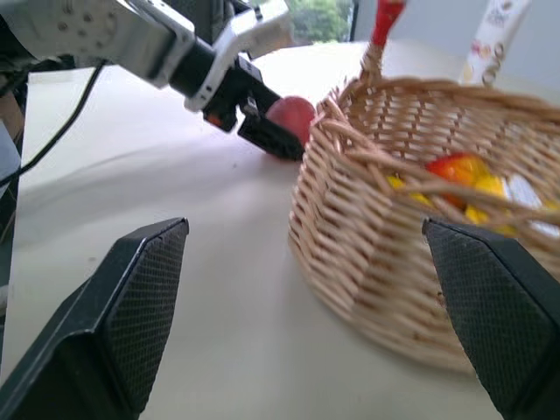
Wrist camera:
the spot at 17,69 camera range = 25.6 centimetres
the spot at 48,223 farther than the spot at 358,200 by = 10.2 centimetres
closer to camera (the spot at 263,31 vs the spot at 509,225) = The spot at 509,225
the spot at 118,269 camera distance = 6.6 centimetres
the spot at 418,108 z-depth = 28.5 centimetres
